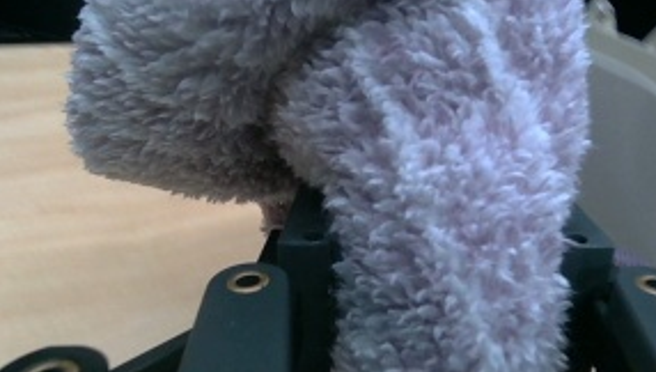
Input: Let me know the depth of the spot at (x=590, y=350).
(a) 3 in (b) 5 in (c) 8 in
Output: (a)
Input: Camera distance of the spot at (x=494, y=357)?
(a) 4 in (b) 3 in (c) 5 in
Output: (b)
Input: The spot at (x=446, y=53) closer than 4 in to the lens?
(a) Yes (b) No
Output: (a)
